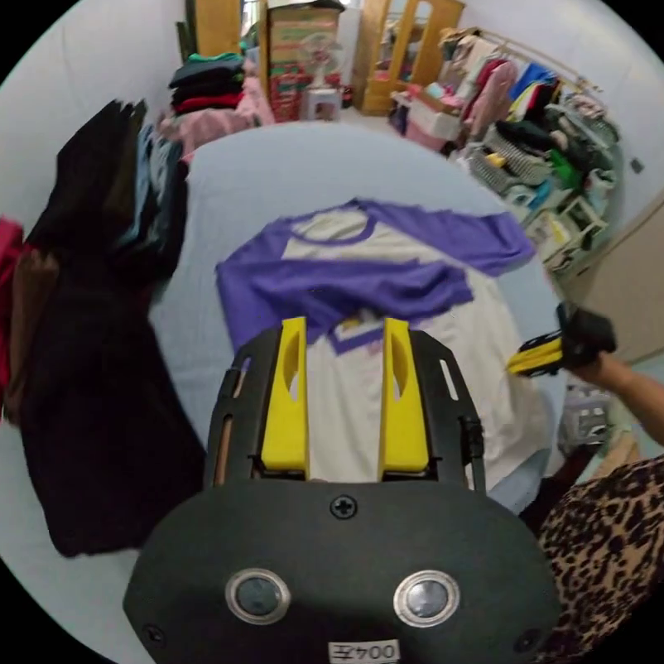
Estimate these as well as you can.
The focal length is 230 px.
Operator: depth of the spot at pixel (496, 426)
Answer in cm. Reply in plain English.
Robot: The depth of the spot at pixel (496, 426) is 35.1 centimetres.
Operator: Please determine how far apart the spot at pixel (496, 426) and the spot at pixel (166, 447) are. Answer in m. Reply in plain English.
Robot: The spot at pixel (496, 426) and the spot at pixel (166, 447) sit about 0.547 metres from each other.
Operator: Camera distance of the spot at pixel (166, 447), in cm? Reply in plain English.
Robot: The spot at pixel (166, 447) appears at a camera distance of 25.9 centimetres.
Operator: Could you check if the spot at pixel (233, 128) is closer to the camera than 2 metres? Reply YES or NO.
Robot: YES
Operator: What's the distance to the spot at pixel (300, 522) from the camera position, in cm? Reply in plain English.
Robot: From the viewpoint of this photo, the spot at pixel (300, 522) is 4.4 centimetres away.
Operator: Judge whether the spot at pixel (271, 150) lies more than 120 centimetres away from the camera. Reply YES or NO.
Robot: NO
